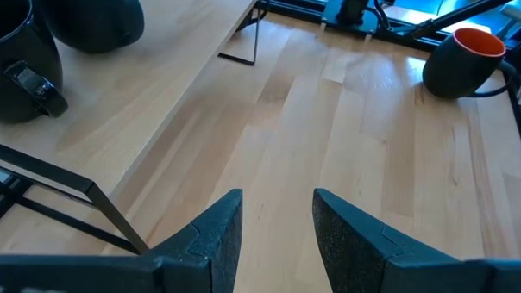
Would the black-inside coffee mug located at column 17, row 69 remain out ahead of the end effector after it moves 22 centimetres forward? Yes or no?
No.

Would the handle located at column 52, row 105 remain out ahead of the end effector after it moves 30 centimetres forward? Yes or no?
No.

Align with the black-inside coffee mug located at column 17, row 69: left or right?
Left.

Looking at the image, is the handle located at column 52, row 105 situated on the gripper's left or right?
Left.

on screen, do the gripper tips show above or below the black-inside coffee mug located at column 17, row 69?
Below.

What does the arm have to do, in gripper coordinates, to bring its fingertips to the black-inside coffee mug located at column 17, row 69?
19.5 centimetres left, 4.1 centimetres up, 13.0 centimetres forward.

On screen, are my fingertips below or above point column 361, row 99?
Below.

